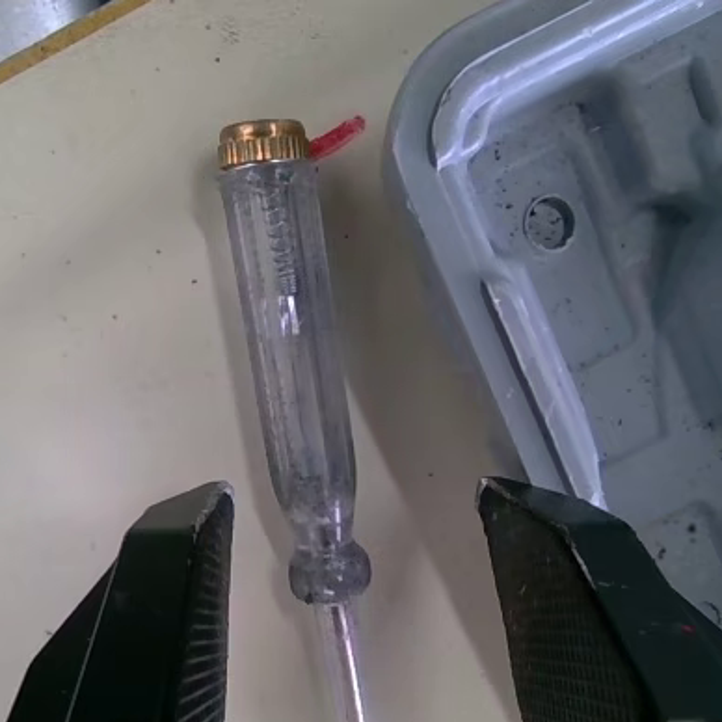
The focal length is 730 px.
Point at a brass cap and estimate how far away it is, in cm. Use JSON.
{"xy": [250, 140], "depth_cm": 9.9}
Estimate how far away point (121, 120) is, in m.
0.11
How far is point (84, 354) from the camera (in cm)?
11.1
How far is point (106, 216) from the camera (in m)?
0.11
